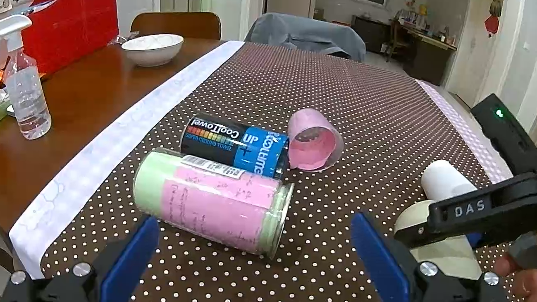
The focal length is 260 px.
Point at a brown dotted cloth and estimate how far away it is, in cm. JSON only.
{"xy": [292, 283], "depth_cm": 19.4}
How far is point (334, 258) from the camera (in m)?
0.214
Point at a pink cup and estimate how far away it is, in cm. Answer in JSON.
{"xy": [313, 142], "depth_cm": 31.5}
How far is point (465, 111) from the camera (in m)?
2.572
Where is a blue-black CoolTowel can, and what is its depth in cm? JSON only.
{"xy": [234, 146], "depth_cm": 25.4}
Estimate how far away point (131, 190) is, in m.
0.262
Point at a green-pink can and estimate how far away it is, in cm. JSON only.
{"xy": [209, 204], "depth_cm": 19.1}
